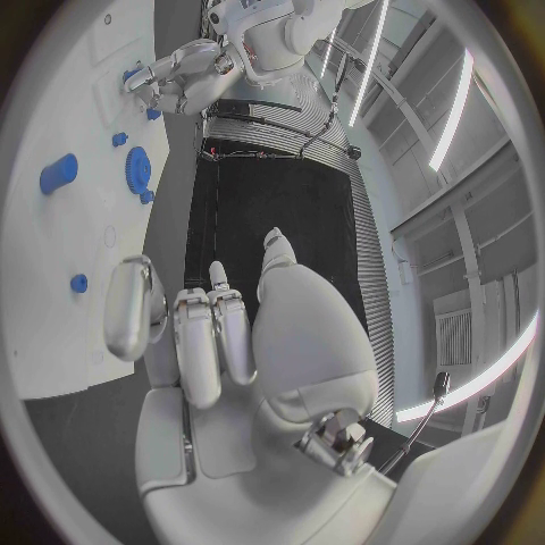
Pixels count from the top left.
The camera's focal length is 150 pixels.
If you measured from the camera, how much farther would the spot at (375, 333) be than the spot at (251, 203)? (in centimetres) Around 27.7 cm deeper.
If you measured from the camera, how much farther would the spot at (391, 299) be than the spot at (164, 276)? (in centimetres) Around 105.2 cm deeper.
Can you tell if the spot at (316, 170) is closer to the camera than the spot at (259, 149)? no
